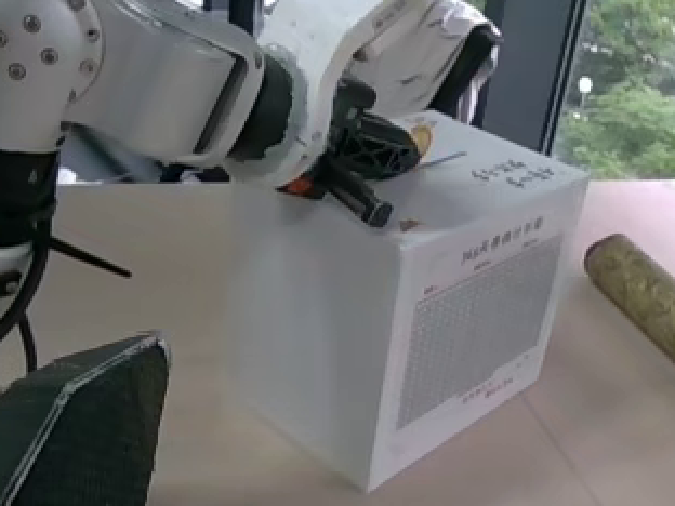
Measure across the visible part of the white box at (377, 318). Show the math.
True size ≈ 20.2 cm
Edge pixels: (340, 469), (428, 115)
Size in the image = sqrt((428 - 340)^2 + (469 - 115)^2) = 365 px
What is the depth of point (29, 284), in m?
0.316
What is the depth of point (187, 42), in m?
0.297
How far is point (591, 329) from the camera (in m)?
0.607
